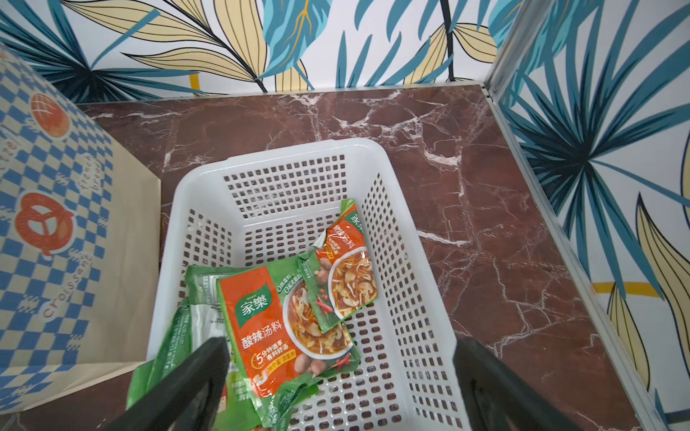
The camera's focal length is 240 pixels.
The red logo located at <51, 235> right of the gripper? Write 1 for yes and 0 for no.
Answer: 0
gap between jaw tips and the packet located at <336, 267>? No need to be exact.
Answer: 0.23 meters
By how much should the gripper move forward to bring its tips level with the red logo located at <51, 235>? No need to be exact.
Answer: 0.12 meters
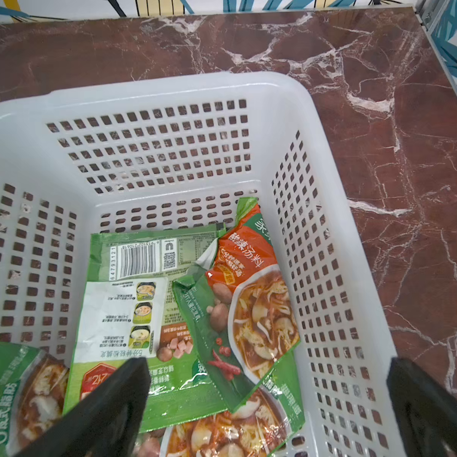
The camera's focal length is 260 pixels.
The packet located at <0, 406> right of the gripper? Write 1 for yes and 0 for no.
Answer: 0
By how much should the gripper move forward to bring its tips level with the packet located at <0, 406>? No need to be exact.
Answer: 0.03 meters
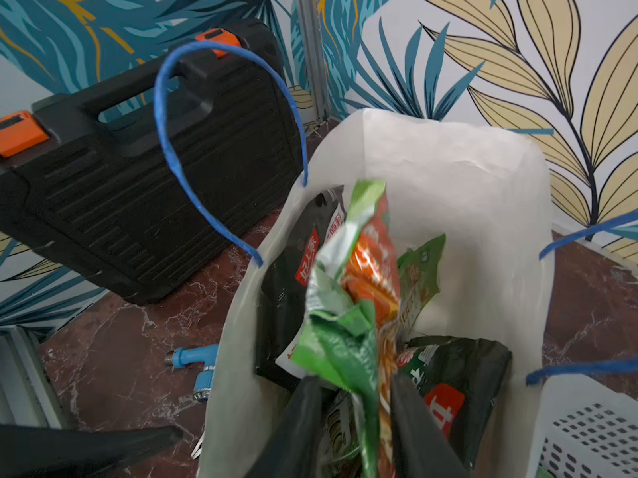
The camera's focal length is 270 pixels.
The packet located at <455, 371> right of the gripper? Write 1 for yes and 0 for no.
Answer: 1
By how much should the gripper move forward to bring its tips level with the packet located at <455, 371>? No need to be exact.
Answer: 0.06 meters
